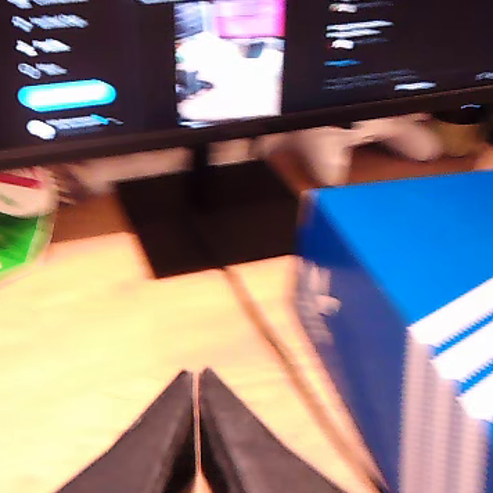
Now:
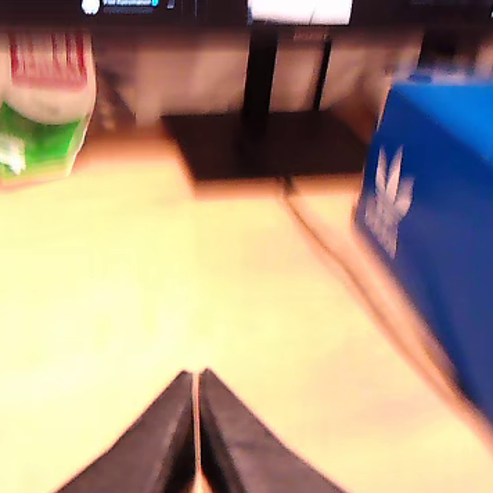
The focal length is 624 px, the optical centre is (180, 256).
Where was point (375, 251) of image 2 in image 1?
[307, 332]
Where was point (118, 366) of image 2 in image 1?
hidden
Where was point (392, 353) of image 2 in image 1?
[324, 435]
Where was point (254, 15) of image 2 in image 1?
[185, 122]
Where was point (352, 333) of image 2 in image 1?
[291, 418]
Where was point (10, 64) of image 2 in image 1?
out of view
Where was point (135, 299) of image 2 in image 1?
[107, 404]
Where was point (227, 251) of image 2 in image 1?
[183, 340]
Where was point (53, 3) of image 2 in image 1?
[6, 135]
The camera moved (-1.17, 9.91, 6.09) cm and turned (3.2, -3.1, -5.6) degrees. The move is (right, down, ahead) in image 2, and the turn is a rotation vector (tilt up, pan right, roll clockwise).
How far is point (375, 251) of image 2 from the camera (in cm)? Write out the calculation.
Same point in image 1: (307, 332)
Lens distortion: small
Corrected for the turn = (307, 332) rotated by (-3.2, 3.1, 5.6) degrees = (334, 383)
Parallax in y = 383 - 251 = 132 px
Pixels from centre = 383 - 256 = 127 px
Depth = (focal length * move down - pixels from centre * move ahead) / parallax = (624 * 9.91 - 127 * 6.09) / 132 = (6183.84 - 773.43) / 132 = 5410.41 / 132 = 41.0 cm
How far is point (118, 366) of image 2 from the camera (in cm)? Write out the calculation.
Same point in image 1: hidden, so can't triangulate
Depth by eye ≈ 32.7 cm
